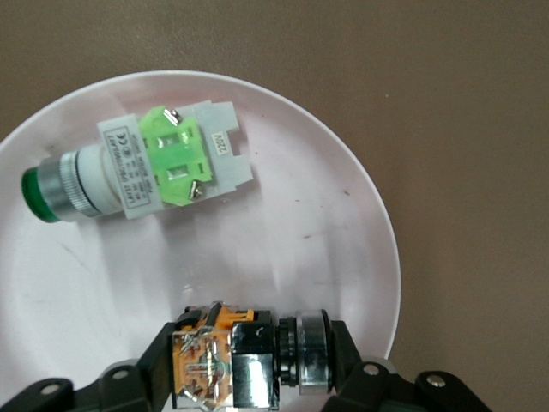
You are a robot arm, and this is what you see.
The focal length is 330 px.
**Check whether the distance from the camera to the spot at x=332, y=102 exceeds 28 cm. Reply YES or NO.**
NO.

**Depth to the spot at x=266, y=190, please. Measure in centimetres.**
15.2 cm.

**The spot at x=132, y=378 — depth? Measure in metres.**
0.109 m.

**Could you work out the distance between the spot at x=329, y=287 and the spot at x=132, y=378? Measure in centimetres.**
9.1 cm.

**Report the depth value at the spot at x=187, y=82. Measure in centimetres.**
13.2 cm.

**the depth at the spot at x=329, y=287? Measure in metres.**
0.160 m.

